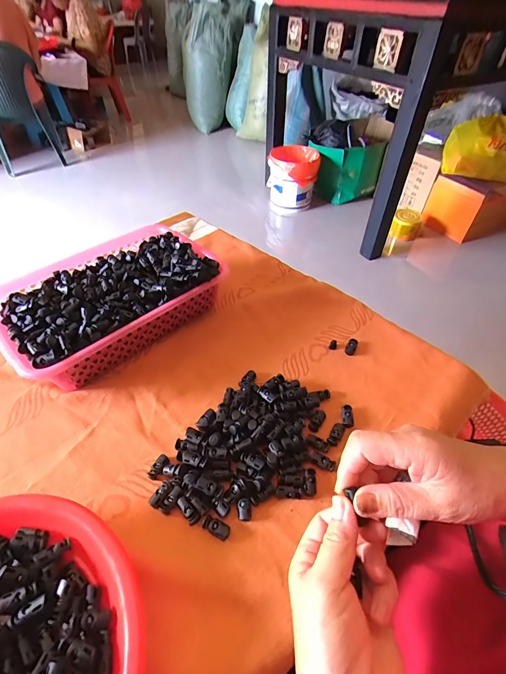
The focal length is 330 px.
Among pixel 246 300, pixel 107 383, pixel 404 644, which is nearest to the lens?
pixel 404 644

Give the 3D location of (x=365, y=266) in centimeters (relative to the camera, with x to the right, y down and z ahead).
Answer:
(62.2, -39.0, 181.8)

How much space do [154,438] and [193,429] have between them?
47 mm

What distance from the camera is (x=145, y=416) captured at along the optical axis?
409mm

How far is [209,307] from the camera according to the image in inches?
20.74

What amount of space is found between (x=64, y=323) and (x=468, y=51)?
60.46 inches

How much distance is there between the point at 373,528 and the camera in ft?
0.81

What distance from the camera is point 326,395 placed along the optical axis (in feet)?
1.40

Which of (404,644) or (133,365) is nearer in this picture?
(404,644)

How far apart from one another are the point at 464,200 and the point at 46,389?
1.88 m

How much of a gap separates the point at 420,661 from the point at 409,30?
1434 millimetres

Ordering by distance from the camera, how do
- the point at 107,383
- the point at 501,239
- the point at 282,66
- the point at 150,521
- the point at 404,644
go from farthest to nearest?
the point at 501,239 > the point at 282,66 > the point at 107,383 > the point at 150,521 > the point at 404,644

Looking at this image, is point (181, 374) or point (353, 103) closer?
point (181, 374)

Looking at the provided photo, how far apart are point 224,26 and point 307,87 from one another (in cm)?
104.2

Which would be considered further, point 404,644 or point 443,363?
point 443,363

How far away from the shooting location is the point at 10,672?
0.23m

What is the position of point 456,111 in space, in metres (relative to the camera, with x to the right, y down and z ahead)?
(1.013, -1.121, 1.636)

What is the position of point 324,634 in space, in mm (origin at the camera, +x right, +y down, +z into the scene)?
(43, 178, 196)

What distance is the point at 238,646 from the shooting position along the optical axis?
10.20 inches

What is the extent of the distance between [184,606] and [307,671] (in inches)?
4.94

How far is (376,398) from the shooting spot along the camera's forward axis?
1.408 feet

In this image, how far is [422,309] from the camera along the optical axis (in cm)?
187.6

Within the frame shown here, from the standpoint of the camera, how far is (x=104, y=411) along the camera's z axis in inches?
16.27
